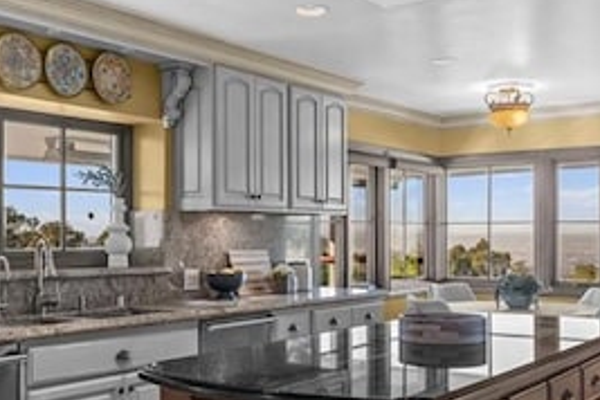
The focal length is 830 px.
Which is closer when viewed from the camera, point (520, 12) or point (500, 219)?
point (520, 12)

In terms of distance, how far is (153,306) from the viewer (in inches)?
180

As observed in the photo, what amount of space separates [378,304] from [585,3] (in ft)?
8.01

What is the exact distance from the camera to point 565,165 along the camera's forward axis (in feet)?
24.5

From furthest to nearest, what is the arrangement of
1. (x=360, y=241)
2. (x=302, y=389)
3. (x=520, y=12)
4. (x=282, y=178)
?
(x=360, y=241), (x=282, y=178), (x=520, y=12), (x=302, y=389)

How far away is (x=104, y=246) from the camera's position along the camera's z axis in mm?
4808

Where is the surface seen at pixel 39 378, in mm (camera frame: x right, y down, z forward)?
(-1089, 747, 3431)

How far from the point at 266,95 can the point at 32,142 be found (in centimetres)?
153

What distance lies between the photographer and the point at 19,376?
3350 mm

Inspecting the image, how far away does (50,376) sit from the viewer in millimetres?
3480

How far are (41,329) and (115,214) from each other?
1507 millimetres

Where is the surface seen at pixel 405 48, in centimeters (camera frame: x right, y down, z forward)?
(64, -92, 514)

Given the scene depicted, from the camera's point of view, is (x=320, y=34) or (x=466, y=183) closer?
(x=320, y=34)

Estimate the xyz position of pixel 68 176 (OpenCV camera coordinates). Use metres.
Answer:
(-1.30, -0.13, 4.68)

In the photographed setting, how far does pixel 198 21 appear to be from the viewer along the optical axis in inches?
176

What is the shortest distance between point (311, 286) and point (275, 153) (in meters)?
1.10

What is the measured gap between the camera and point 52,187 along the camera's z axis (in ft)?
15.1

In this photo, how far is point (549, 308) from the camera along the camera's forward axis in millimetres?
7004

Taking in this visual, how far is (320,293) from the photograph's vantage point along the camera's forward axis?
222 inches

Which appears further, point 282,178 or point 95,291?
point 282,178

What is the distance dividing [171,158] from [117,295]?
3.01ft

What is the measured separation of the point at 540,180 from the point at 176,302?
409cm

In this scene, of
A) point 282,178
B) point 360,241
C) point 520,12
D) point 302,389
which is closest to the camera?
point 302,389
